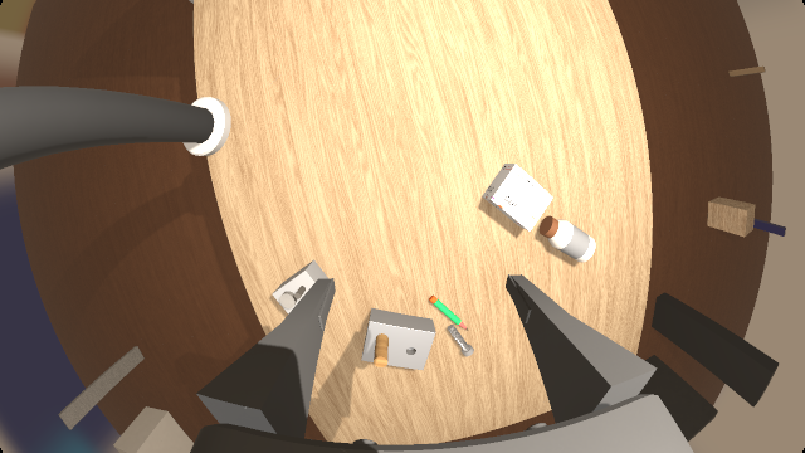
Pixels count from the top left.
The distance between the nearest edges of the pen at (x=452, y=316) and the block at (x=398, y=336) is 2.0 centimeters.
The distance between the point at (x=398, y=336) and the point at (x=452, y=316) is 8.7 centimeters.
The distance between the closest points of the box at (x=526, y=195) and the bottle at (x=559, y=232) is 2.3 centimeters.
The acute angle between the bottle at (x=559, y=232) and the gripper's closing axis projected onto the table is 26 deg.
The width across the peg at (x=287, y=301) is 2.2 centimeters.
